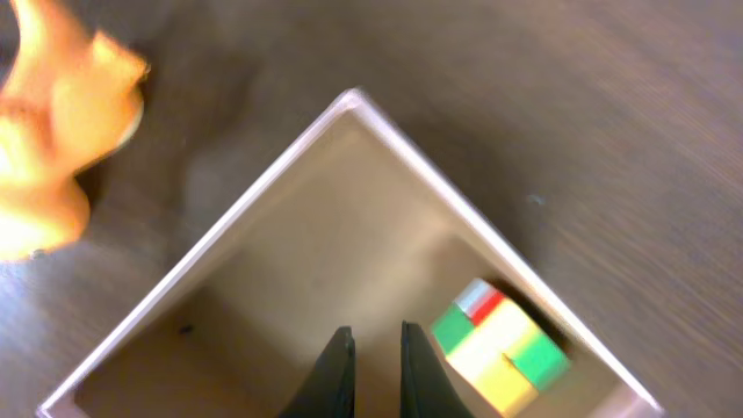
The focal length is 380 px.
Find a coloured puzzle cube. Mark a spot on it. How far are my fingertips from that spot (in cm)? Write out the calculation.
Where the fingertips would meet: pixel (367, 346), depth ~ 9.5 cm
Coloured puzzle cube: pixel (499, 348), depth ~ 21.0 cm
Ahead = object depth - fingertip depth = 21.0 - 9.5 = 11.5 cm
Right of the fingertips ~ 7.4 cm
Down from the fingertips ~ 4.4 cm
Straight-line distance = sqrt(ahead**2 + right**2 + down**2) = sqrt(11.5**2 + 7.4**2 + 4.4**2) = 14.4 cm
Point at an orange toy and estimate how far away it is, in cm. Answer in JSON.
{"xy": [71, 98], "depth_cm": 18.9}
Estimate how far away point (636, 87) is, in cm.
25.3
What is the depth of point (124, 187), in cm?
25.0
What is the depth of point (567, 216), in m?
0.257
